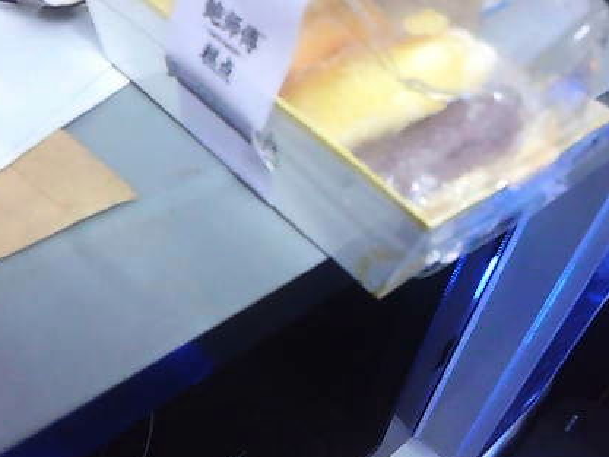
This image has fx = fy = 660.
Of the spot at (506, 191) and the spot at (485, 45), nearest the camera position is the spot at (506, 191).
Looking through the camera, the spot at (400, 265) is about 14 cm away.
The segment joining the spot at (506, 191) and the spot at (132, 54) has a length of 11 cm.
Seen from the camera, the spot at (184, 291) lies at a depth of 15 cm.
